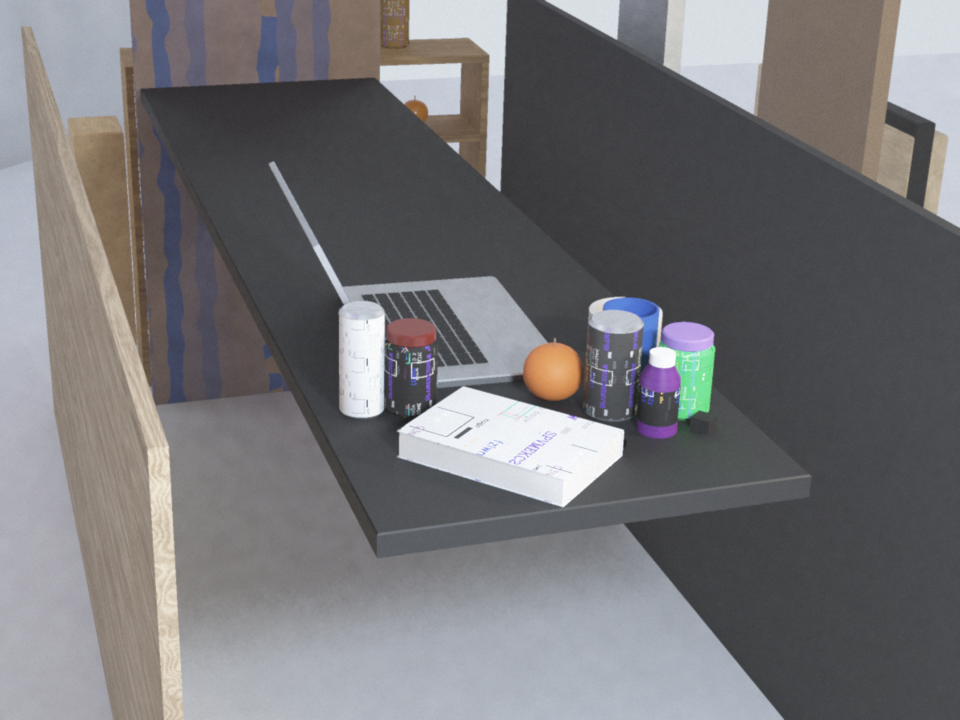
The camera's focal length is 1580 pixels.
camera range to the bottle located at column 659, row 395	1.84 m
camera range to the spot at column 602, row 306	2.13 m
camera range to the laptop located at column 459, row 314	2.17 m
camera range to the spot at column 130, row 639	1.97 m
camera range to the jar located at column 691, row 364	1.87 m
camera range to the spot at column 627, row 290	3.02 m
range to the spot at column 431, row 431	1.79 m
